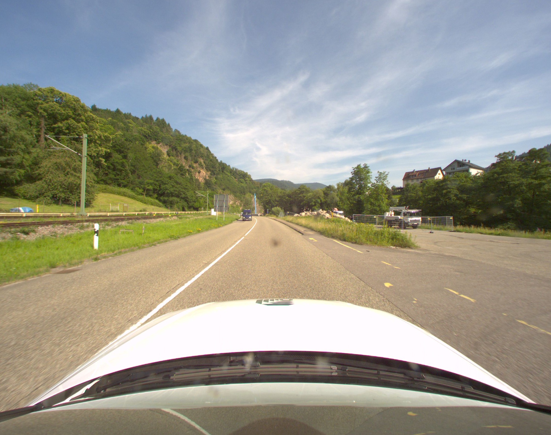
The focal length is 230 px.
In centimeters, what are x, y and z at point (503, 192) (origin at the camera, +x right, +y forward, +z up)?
(5890, 5981, 640)

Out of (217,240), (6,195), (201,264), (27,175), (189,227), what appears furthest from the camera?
(27,175)

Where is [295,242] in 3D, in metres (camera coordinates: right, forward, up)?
(1.00, 11.88, -1.31)

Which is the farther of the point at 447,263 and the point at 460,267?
the point at 447,263

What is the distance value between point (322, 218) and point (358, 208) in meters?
35.8

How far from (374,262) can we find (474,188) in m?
90.4

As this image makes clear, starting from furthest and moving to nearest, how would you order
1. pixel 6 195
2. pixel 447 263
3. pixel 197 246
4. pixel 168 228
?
pixel 6 195 → pixel 168 228 → pixel 197 246 → pixel 447 263

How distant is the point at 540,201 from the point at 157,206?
107 m

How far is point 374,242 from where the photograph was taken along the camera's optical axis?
40.9 ft

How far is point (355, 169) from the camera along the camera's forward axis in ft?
197

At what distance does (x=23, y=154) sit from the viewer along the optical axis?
40.5 m

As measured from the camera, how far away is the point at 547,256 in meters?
11.4

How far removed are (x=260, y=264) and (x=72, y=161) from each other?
53.6 metres

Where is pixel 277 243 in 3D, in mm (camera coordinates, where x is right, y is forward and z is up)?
(70, 11847, -1316)

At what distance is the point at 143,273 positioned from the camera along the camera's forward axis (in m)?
6.05

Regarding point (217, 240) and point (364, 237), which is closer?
point (364, 237)

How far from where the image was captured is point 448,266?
7408mm

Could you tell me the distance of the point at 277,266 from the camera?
6677 mm

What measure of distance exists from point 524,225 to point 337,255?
77.6 m

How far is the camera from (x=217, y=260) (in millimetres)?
7633

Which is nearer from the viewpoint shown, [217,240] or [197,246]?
[197,246]

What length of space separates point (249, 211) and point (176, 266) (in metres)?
43.6

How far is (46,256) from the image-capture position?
22.5ft
